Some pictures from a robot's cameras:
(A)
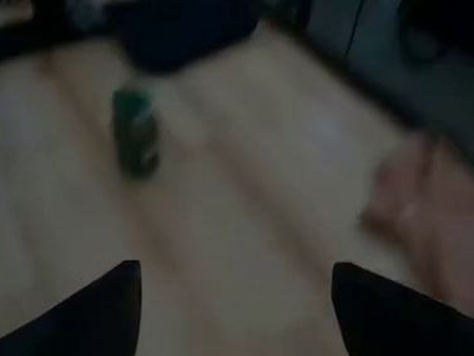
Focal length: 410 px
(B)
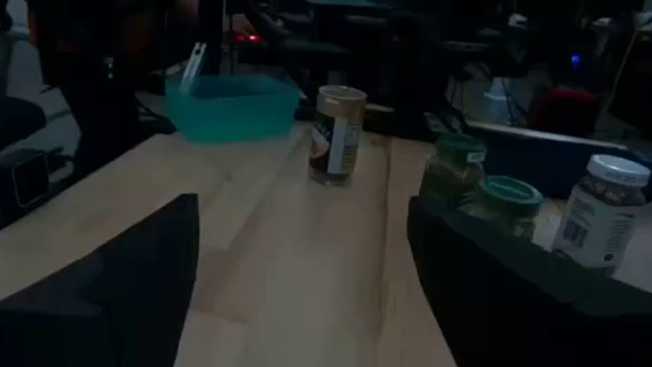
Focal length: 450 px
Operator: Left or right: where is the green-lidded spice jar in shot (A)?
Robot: left
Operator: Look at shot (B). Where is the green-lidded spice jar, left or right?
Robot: right
